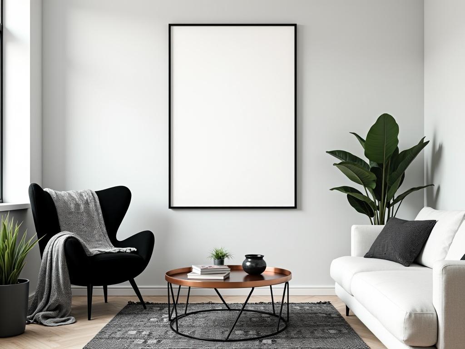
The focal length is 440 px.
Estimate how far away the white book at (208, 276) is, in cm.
276.8
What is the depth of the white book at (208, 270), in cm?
281.8
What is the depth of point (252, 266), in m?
2.900
